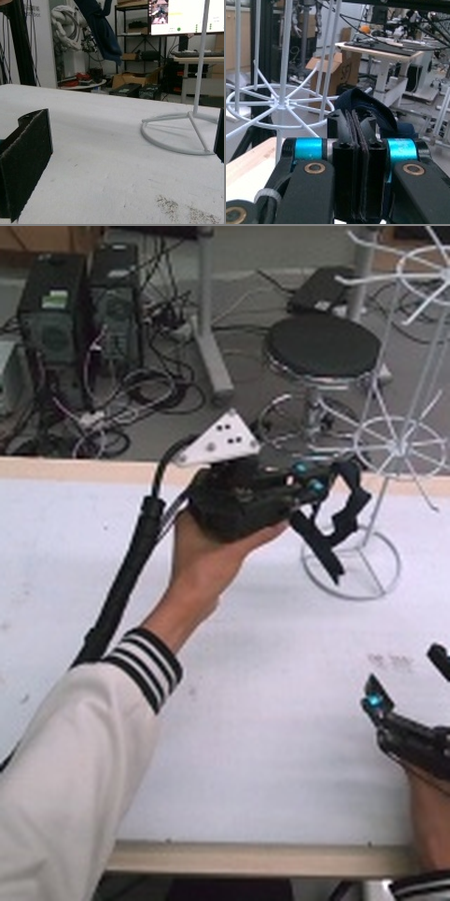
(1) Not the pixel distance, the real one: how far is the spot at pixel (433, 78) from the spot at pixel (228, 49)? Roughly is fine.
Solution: 10 feet
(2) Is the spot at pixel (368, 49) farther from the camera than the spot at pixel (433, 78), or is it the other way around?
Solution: the spot at pixel (433, 78)
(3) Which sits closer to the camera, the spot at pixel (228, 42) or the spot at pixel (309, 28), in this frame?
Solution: the spot at pixel (228, 42)
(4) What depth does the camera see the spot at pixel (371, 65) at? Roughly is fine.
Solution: 13 feet
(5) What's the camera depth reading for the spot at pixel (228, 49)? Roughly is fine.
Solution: 10 feet
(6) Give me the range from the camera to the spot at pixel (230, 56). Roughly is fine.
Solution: 10 feet
